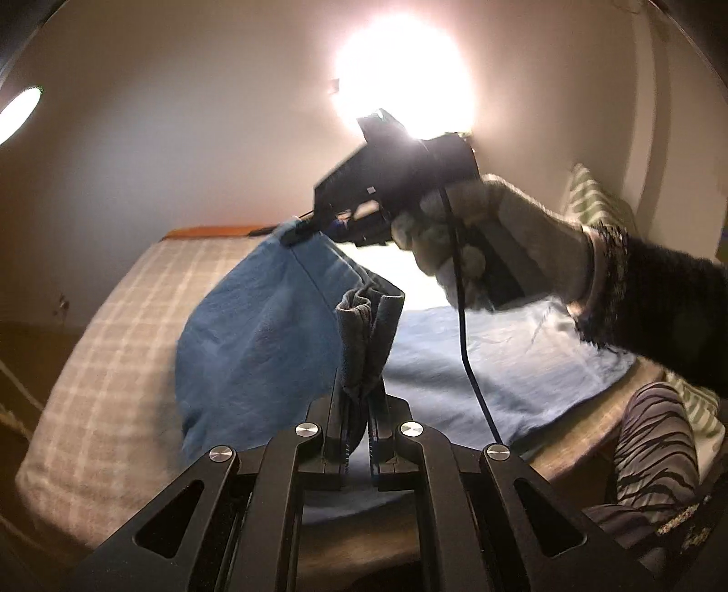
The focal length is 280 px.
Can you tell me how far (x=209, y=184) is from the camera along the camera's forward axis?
0.513m

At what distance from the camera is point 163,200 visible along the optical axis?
500mm

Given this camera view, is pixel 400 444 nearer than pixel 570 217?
Yes

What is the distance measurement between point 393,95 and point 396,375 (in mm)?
528

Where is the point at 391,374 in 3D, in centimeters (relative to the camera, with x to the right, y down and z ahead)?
(3.4, 7.5, 26.9)

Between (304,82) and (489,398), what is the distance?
62.2 centimetres

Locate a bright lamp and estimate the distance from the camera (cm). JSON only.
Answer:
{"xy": [403, 75], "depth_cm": 44.1}

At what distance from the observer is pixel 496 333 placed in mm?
370

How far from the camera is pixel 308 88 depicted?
0.454 metres

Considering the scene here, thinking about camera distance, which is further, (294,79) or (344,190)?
(294,79)

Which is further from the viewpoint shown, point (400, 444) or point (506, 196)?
point (506, 196)

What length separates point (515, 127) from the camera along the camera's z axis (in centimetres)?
56.4

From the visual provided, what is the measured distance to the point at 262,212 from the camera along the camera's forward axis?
22.73 inches

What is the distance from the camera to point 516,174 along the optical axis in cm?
64.3

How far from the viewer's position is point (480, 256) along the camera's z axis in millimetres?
145

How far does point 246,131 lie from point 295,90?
0.131 meters

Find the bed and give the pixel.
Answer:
[100, 355]

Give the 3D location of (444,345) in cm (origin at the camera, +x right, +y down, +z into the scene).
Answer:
(10.0, 5.4, 31.0)

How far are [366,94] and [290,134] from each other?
17.6 cm
